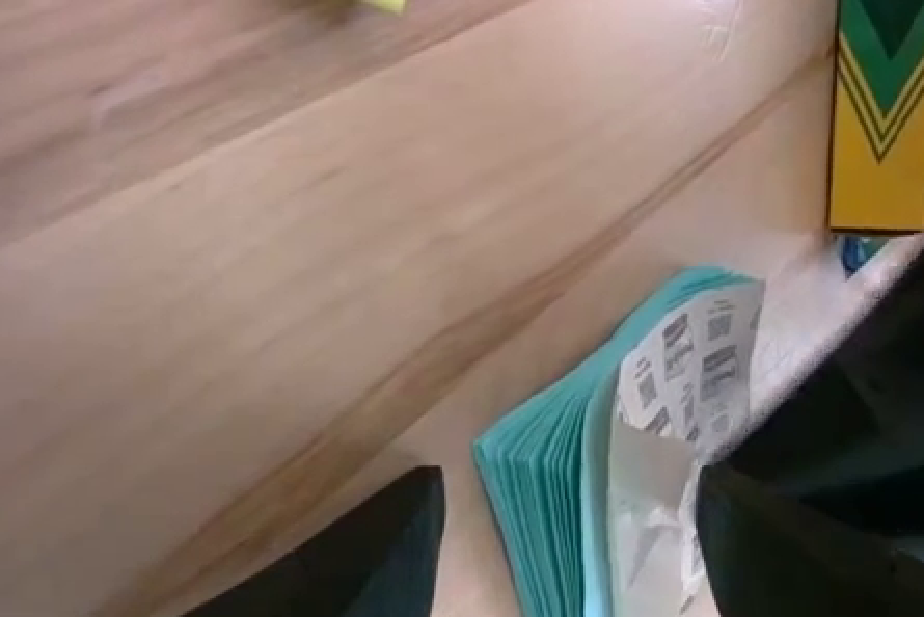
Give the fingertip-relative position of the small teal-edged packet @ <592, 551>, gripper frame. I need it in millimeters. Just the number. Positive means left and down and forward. [-6, 17, 8]
